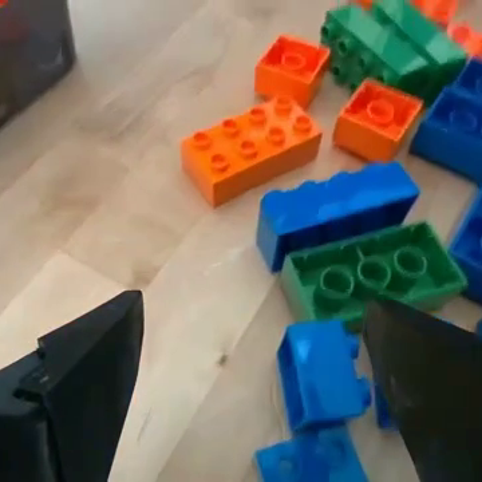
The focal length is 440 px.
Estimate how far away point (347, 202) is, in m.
0.177
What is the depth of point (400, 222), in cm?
19.1
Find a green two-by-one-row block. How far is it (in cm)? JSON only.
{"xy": [391, 263], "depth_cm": 17.8}
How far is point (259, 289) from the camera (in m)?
0.192
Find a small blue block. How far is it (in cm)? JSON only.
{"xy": [326, 394], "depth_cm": 14.1}
